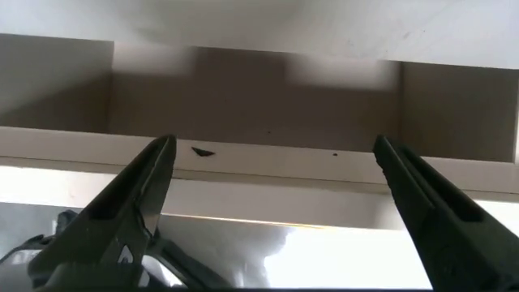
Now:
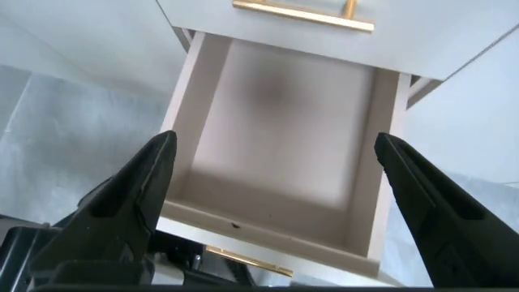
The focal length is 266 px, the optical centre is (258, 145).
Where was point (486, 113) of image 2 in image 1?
out of view
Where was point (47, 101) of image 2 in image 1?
out of view
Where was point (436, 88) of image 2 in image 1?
out of view
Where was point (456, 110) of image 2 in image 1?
out of view
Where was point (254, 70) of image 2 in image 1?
[177, 60]
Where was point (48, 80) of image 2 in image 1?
out of view
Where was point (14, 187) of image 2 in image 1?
out of view
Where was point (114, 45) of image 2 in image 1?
out of view
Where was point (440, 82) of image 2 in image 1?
out of view
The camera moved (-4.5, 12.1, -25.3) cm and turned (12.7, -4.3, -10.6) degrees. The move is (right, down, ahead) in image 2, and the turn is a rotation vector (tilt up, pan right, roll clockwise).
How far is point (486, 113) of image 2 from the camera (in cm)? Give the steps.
Match in image 1: out of view, so can't triangulate
Estimated depth ~ 43.2 cm
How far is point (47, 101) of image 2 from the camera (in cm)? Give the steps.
Match in image 1: out of view, so can't triangulate
Estimated depth ~ 99.0 cm
